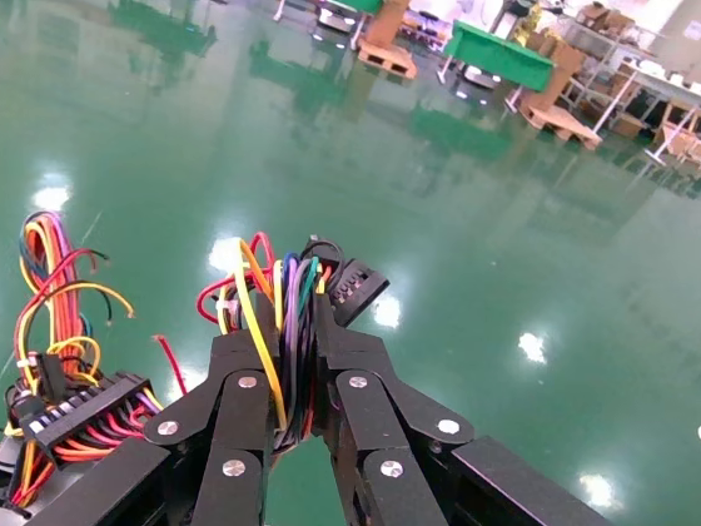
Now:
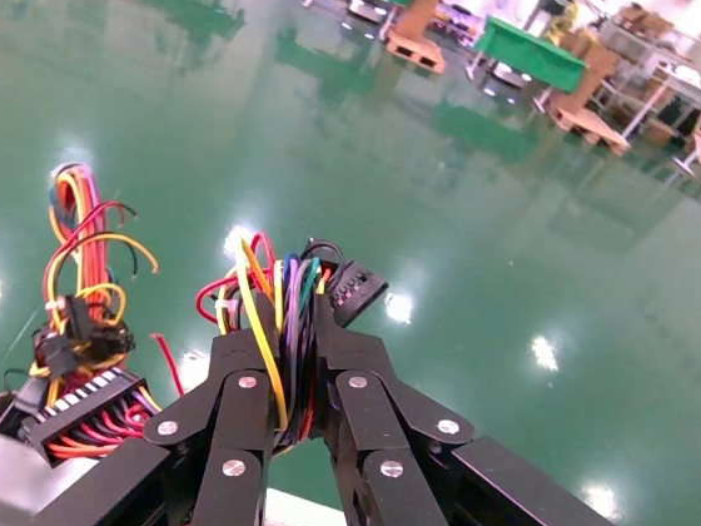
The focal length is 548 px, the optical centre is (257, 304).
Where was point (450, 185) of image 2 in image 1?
[428, 189]
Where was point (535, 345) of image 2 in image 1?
[522, 341]
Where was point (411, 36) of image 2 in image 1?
[381, 44]
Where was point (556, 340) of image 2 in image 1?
[543, 335]
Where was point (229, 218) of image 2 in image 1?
[212, 234]
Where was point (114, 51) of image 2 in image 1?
[87, 74]
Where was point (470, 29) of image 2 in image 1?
[438, 34]
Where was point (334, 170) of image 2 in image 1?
[314, 181]
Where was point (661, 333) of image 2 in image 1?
[645, 323]
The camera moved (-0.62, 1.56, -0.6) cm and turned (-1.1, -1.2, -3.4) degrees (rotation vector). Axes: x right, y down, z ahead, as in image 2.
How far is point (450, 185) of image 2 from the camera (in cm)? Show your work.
Same point in image 1: (428, 189)
Lens distortion: small
Corrected for the turn = (428, 189) rotated by (1.1, 1.2, 3.4) degrees = (448, 188)
Shift in y = 188 - 185 = 3 px, too small to triangulate
Estimated depth ≈ 324.1 cm
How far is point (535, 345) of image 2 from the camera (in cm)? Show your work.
Same point in image 1: (522, 341)
Lens distortion: small
Corrected for the turn = (522, 341) rotated by (1.1, 1.2, 3.4) degrees = (534, 347)
Shift in y = 347 - 345 = 2 px, too small to triangulate
Estimated depth ≈ 236.8 cm
